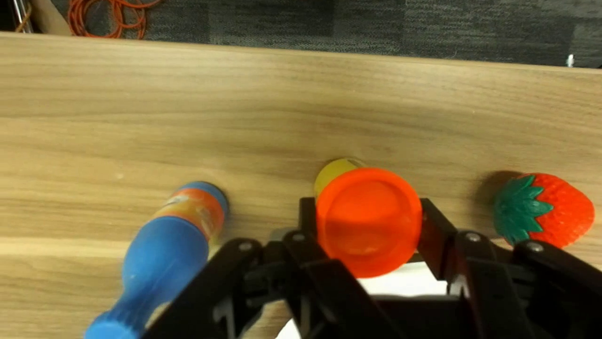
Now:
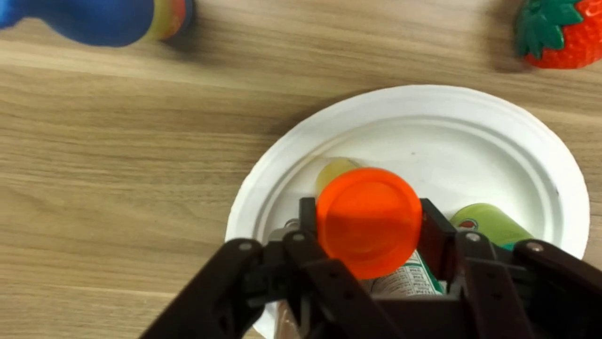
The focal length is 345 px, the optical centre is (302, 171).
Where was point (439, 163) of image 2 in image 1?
hidden
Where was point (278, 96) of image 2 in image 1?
hidden
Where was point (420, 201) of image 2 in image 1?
on the gripper
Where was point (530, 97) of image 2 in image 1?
hidden
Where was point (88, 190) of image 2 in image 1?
out of view
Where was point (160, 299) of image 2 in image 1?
out of view
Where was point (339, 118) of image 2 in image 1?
hidden
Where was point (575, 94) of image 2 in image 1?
hidden
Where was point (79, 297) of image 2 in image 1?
out of view
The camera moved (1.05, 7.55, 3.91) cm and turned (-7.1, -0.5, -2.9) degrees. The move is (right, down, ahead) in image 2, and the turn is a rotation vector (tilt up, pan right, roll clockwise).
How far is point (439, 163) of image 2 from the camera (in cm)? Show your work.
Match in image 1: hidden, so can't triangulate
Depth by eye ~ 20.7 cm
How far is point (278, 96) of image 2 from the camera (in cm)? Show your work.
Match in image 1: hidden, so can't triangulate
Depth by eye ~ 19.2 cm
